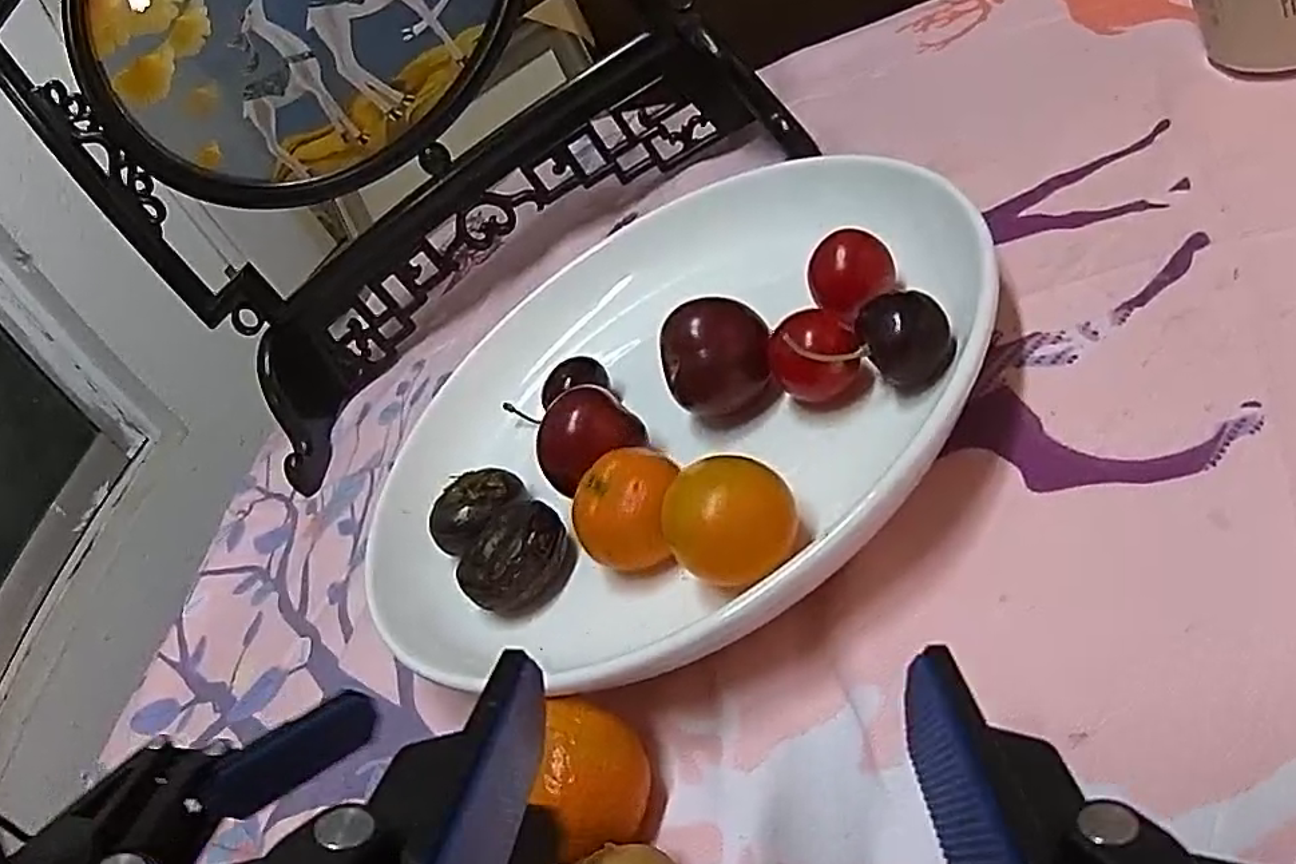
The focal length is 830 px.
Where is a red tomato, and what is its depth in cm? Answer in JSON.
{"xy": [849, 264], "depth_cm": 26.8}
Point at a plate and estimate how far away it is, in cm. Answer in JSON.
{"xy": [745, 234], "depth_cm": 35.5}
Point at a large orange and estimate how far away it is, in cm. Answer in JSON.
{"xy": [597, 771], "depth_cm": 18.8}
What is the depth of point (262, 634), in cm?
39.8
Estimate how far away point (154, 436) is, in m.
1.178
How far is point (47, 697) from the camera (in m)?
0.901
